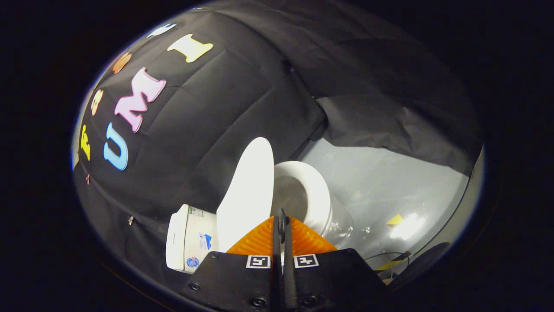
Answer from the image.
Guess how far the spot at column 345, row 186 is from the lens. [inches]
28.3 inches
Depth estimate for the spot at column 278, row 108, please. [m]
0.719 meters
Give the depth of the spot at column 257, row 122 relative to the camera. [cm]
71.6 centimeters
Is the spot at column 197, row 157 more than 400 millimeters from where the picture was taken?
yes
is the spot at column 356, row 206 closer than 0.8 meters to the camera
yes
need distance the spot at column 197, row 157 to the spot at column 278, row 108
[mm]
539 millimeters
